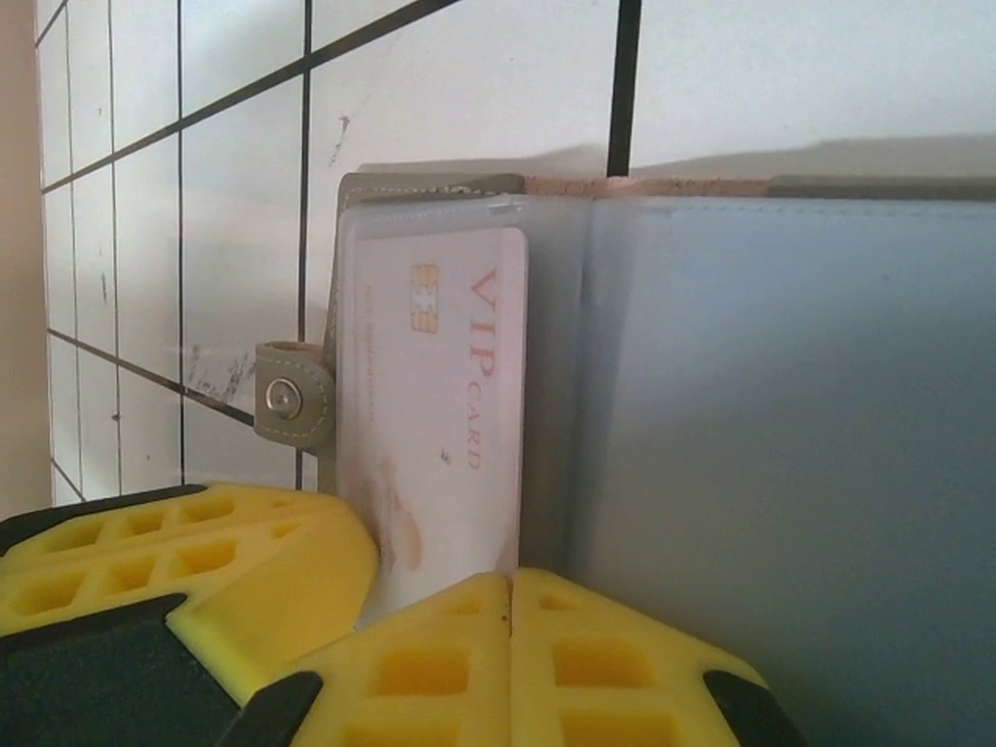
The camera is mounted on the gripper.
what in-plane offset gets the end effector aligned with the white credit card located at (433, 304) in the wrist cam view
Tell me briefly. You'd go 1.2 centimetres left and 3.9 centimetres up.
Is the gripper going to be short of the white credit card located at (433, 304) even after moving 6 centimetres in the direction it points? Yes or no? no
